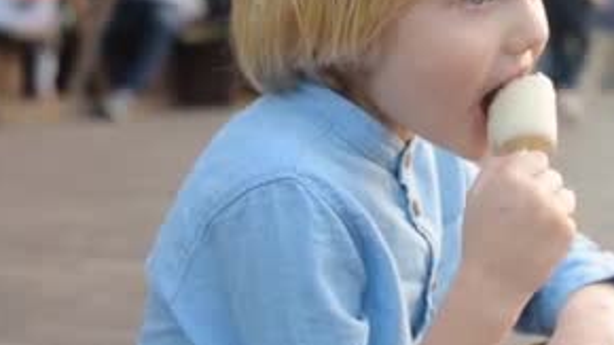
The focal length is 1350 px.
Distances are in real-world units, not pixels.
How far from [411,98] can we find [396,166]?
0.09 meters

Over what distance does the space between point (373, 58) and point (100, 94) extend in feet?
23.7

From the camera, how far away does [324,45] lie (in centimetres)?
119

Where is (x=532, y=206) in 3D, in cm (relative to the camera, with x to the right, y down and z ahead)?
(18, 3, 108)

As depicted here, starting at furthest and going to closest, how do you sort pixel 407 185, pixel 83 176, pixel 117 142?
pixel 117 142 → pixel 83 176 → pixel 407 185

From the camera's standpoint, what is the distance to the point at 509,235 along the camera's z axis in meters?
1.08

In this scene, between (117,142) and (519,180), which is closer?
(519,180)

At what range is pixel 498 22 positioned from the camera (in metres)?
1.17

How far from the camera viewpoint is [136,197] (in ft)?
14.7

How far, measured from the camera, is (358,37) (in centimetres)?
117

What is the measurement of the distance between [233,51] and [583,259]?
1.54 ft

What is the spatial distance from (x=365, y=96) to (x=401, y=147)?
2.3 inches

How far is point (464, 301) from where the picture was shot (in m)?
1.09

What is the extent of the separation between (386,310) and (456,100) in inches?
7.8

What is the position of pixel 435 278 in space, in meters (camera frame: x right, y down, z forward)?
(0.13, 0.10, 1.32)

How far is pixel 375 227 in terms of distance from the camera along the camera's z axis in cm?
118

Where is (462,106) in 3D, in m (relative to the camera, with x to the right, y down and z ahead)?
(0.14, -0.06, 1.19)

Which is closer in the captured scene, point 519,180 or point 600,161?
point 519,180

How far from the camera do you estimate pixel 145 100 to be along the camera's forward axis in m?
8.68

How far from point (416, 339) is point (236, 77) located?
1.28 ft

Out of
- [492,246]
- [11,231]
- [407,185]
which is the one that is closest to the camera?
[492,246]

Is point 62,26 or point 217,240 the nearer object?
point 217,240

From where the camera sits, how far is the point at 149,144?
6.31m
